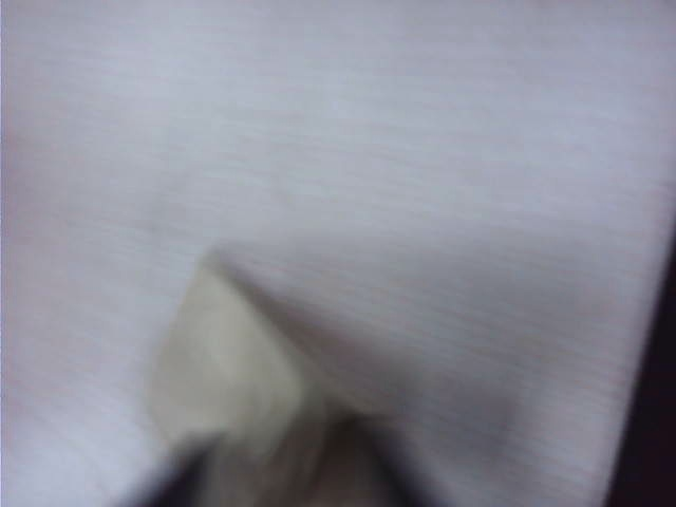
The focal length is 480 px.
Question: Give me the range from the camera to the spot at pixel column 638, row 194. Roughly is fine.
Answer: 107 millimetres.

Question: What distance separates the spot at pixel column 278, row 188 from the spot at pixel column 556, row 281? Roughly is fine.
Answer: 77 millimetres.

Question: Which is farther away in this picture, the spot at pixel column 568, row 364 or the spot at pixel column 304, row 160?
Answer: The spot at pixel column 304, row 160.

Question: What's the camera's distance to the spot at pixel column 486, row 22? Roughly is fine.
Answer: 116 millimetres.

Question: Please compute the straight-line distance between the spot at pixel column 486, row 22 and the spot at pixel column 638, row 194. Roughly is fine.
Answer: 53 millimetres.

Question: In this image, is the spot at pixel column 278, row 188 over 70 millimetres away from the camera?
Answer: Yes.

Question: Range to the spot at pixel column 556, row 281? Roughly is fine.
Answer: 113 millimetres.

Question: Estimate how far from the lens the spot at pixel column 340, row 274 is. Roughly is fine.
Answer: 132 millimetres.

